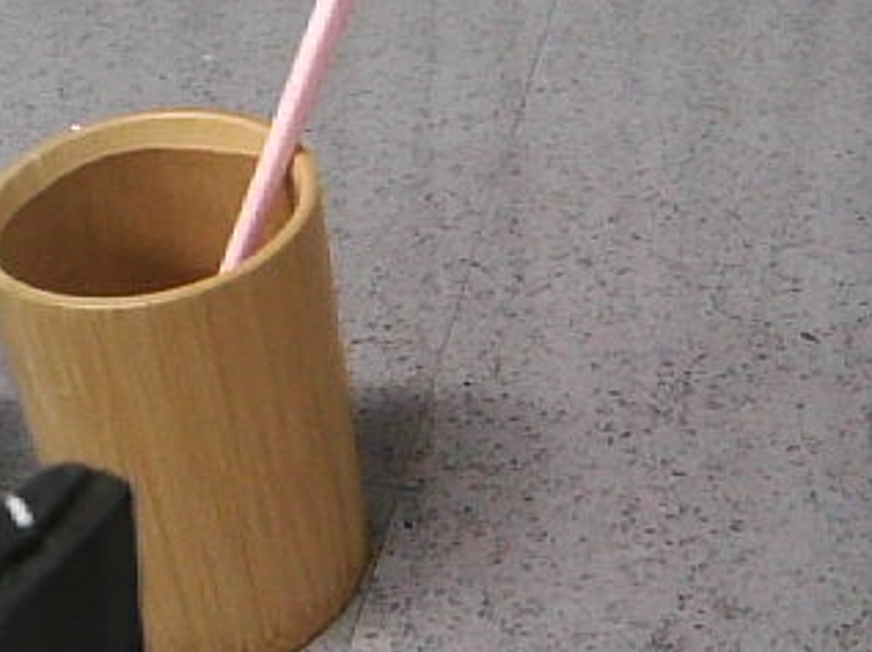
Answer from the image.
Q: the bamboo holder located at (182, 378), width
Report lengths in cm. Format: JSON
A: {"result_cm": 7.6}
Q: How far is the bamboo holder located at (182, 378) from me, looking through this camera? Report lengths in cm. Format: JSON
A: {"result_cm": 30.6}
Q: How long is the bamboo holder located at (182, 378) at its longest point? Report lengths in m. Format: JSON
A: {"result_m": 0.149}
